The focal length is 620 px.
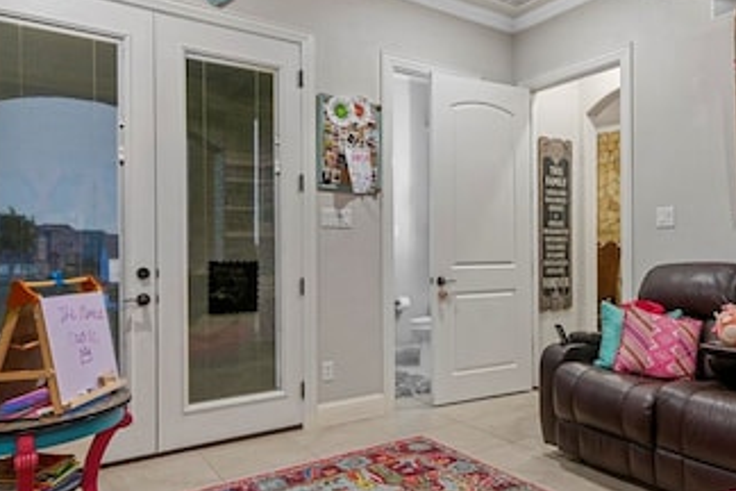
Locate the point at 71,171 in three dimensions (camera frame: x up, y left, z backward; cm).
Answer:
(36, 143, -330)

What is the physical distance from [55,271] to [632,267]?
3212 mm

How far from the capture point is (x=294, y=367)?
382cm

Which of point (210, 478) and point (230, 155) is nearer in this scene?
point (210, 478)

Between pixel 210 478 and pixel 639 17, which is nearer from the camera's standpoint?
pixel 210 478

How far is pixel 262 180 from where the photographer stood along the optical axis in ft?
12.4

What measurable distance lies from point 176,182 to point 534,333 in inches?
112

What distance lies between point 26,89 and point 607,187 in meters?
4.40

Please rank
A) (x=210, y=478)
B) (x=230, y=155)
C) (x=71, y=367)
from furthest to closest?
(x=230, y=155), (x=210, y=478), (x=71, y=367)

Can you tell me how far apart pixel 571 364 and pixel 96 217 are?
2508 millimetres

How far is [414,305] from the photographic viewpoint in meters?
6.07

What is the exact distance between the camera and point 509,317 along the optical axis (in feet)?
15.0

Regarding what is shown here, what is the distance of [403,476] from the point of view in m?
2.93

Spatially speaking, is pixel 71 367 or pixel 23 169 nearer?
pixel 71 367

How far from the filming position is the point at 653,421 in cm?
251

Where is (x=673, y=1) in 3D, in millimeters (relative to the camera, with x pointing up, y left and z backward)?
(1477, -1854, -3509)

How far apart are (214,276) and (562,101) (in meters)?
3.29

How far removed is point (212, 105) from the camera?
3.67 meters

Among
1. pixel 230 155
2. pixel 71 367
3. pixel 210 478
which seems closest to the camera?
pixel 71 367

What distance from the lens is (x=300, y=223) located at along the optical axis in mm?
3845

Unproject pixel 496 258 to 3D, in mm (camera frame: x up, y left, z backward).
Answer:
(-95, -982, -4516)

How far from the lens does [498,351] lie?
4505 millimetres

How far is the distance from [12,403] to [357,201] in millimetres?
2250
